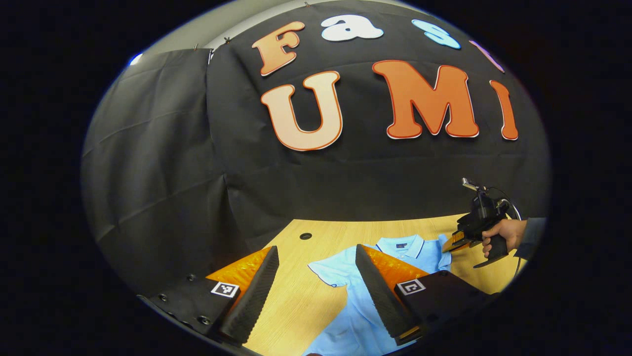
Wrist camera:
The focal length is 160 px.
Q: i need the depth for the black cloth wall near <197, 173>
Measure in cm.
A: 59.0
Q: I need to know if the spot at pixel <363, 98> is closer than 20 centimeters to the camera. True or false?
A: false
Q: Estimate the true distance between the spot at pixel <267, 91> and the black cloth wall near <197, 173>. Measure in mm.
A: 522
